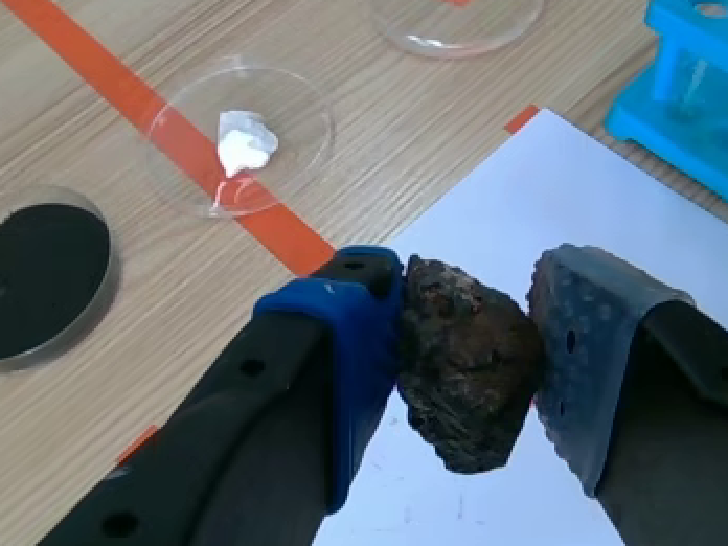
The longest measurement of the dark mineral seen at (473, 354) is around 3.4 cm.
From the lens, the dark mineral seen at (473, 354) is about 13.7 cm away.
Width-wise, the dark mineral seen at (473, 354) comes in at 2.4 cm.
